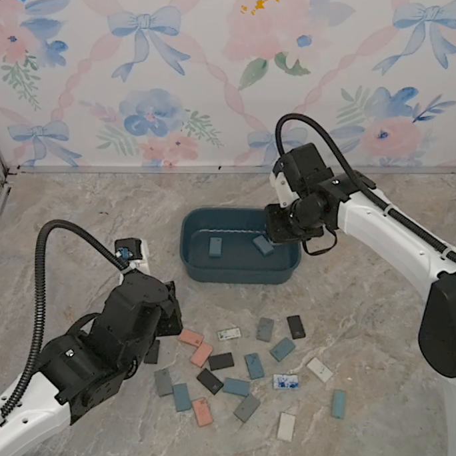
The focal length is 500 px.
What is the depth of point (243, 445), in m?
0.83
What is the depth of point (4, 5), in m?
0.94
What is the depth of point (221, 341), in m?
0.94
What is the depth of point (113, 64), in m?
1.04
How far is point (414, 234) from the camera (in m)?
0.61
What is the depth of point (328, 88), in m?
1.09
